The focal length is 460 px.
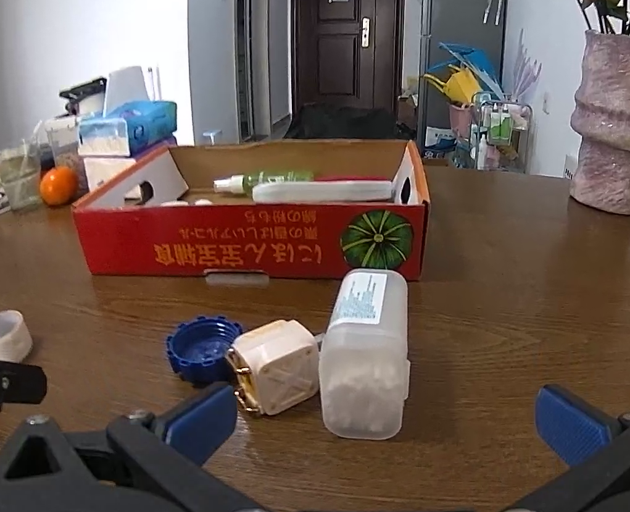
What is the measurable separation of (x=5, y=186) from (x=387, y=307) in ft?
2.25

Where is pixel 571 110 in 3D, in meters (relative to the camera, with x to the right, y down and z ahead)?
(0.894, -0.540, 1.402)

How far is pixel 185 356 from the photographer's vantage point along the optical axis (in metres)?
0.30

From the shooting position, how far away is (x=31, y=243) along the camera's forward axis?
518 mm

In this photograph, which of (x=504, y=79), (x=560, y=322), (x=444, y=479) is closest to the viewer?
(x=444, y=479)

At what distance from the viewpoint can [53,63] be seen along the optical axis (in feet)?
9.39

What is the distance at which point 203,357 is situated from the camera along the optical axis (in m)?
0.30

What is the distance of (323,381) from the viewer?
23.2 centimetres

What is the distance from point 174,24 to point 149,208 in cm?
276.7

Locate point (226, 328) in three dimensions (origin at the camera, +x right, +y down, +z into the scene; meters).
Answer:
(-0.063, 0.050, 0.316)

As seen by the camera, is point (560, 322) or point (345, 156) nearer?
point (560, 322)

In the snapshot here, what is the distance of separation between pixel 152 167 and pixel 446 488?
1.618 feet

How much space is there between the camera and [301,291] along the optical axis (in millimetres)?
383

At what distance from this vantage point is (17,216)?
2.031ft

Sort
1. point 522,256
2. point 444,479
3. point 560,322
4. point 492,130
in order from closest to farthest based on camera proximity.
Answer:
point 444,479 < point 560,322 < point 522,256 < point 492,130

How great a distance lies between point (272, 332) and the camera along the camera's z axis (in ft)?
0.88

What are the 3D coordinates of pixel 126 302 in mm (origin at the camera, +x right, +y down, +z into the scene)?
(-168, 38, 382)

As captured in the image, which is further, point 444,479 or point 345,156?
point 345,156

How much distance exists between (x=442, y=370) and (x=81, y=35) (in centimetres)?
346.4

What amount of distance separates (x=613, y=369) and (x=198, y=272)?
0.35 metres

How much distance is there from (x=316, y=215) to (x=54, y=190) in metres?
0.48

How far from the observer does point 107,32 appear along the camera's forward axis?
268.6 cm

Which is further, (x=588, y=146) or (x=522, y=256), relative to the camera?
(x=588, y=146)
